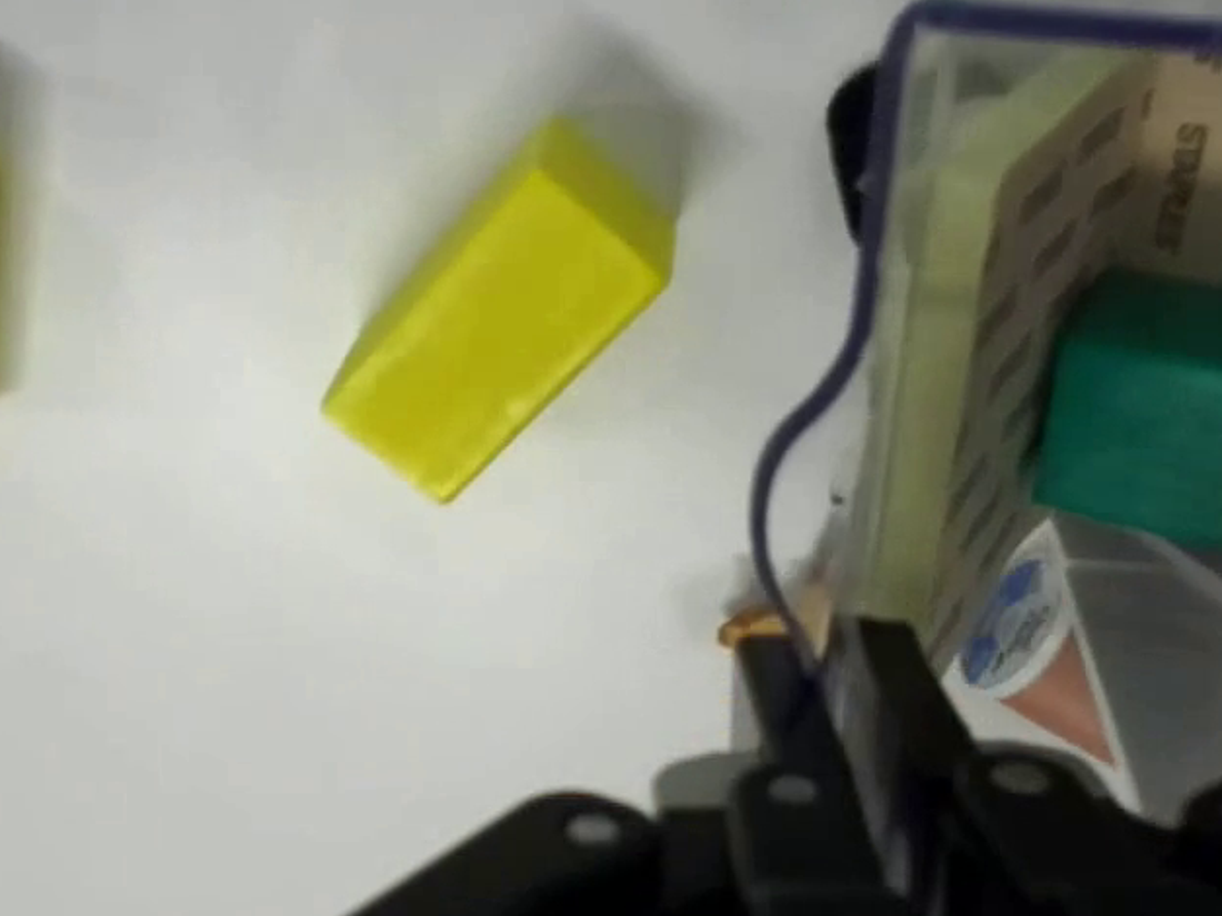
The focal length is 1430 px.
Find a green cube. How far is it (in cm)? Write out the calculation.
Position in the image: (1170, 404)
Edges: (1138, 530), (1196, 283)
Apparent size = √((1196 - 1138)² + (530 - 283)²) = 254 px
Real size ≈ 3.8 cm
Depth = focal length × real size / apparent size = 1430 × 3.8 / 254 = 21.4 cm
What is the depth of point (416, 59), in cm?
24.6
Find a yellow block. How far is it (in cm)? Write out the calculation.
Position in the image: (497, 310)
Edges: (376, 455), (628, 179)
Apparent size = √((628 - 376)² + (455 - 179)²) = 374 px
Real size ≈ 6.5 cm
Depth = focal length × real size / apparent size = 1430 × 6.5 / 374 = 24.9 cm
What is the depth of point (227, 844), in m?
0.361
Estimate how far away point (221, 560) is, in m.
0.312
